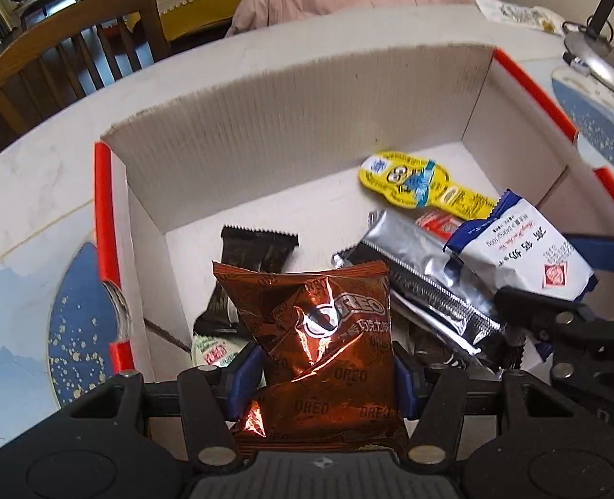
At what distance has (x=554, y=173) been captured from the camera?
0.201 metres

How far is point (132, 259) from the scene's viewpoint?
0.160m

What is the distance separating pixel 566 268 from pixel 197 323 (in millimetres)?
213

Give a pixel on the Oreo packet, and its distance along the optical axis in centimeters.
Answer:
(327, 353), 11.8 centimeters

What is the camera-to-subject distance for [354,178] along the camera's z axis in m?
0.281

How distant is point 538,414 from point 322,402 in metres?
0.069

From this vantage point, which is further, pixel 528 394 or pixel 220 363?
pixel 220 363

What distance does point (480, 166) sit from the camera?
0.938 ft

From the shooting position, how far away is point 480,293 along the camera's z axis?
6.66 inches

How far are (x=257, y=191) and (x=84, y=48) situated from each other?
733mm

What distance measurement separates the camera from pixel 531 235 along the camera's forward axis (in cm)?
15.5

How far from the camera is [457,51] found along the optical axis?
20.9 cm

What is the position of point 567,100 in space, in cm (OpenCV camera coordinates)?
(33.5, -20.0, 34.6)

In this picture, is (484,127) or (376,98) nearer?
(376,98)

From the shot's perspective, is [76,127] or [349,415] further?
[76,127]

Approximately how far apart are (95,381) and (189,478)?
215mm

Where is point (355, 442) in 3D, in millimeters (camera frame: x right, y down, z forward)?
(16, 67, 111)

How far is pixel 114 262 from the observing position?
142 millimetres
